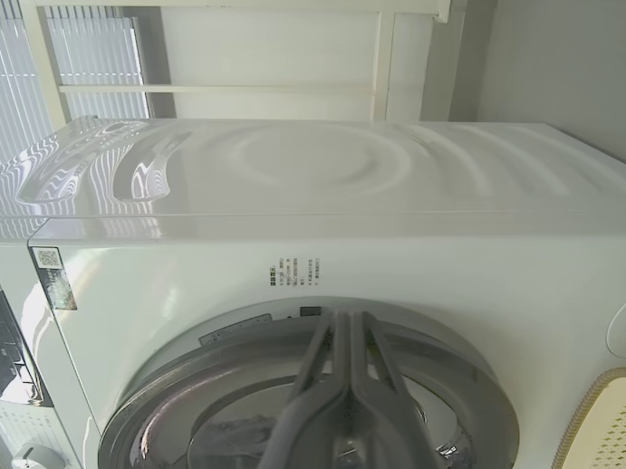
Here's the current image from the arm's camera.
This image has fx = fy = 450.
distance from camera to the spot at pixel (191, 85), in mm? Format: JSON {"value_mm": 1066}
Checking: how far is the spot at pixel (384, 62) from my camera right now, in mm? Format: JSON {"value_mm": 1029}
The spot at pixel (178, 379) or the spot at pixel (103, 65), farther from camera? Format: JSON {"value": "spot at pixel (103, 65)"}
